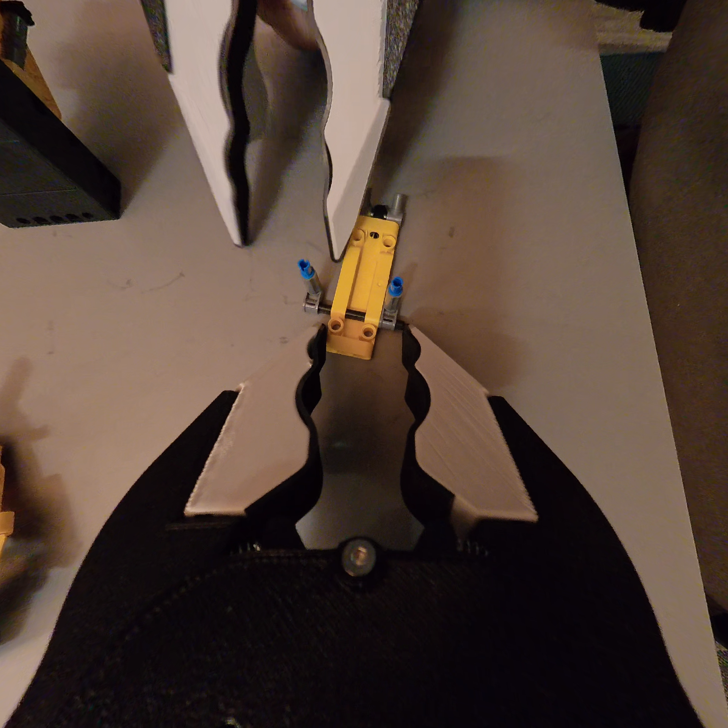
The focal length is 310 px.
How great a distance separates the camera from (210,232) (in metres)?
0.165

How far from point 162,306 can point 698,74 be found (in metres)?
0.281

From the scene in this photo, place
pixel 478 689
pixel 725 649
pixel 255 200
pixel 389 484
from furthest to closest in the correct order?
pixel 725 649
pixel 255 200
pixel 389 484
pixel 478 689

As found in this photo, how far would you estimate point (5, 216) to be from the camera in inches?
6.05

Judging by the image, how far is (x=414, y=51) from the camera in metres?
0.195

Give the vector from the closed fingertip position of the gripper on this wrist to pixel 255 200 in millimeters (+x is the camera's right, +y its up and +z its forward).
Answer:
(-60, 77, 17)

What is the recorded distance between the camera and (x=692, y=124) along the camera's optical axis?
0.479 ft

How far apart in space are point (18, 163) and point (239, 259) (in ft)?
0.295

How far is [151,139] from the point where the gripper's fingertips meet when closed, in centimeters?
17.0

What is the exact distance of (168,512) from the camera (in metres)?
0.063

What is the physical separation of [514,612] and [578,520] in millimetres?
27

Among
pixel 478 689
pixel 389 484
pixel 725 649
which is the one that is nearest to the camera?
pixel 478 689

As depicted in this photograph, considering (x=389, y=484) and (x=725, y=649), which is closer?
(x=389, y=484)

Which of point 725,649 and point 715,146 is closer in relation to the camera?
point 715,146

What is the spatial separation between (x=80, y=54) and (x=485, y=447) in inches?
12.45

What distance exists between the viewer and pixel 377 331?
154mm

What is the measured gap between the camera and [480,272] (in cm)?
16.3

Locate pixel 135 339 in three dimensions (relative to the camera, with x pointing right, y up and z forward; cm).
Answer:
(-11.3, 1.2, 15.1)

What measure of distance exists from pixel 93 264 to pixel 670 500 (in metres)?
0.303

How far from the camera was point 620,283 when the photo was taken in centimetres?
16.2

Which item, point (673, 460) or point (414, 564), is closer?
point (414, 564)

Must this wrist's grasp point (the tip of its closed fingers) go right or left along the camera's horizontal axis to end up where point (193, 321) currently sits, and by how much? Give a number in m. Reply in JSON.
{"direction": "left", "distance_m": 0.086}

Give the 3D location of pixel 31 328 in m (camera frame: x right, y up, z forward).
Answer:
(-0.164, 0.018, 0.151)

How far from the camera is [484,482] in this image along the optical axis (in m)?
0.069

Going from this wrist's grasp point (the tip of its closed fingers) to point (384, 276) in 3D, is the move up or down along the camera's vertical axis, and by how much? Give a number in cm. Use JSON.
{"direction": "up", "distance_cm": 3.0}

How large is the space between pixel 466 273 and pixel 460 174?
63 millimetres

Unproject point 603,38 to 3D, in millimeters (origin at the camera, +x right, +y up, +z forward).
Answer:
(556, 754, 709)
